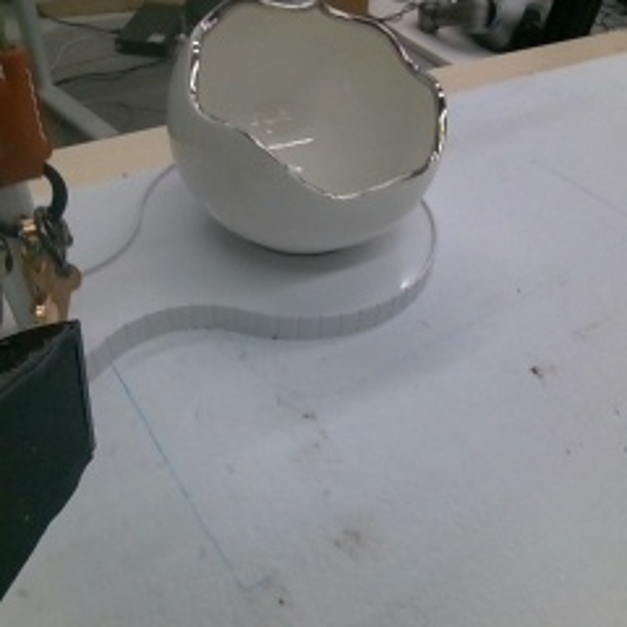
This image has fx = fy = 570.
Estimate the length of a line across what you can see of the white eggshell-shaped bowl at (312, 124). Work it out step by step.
Real span: about 13.2 cm
Edges: (168, 126), (445, 126)
Span in pixels = 445 - 168 = 277 px
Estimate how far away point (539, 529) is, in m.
0.216
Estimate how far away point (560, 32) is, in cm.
135.3
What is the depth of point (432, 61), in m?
2.237
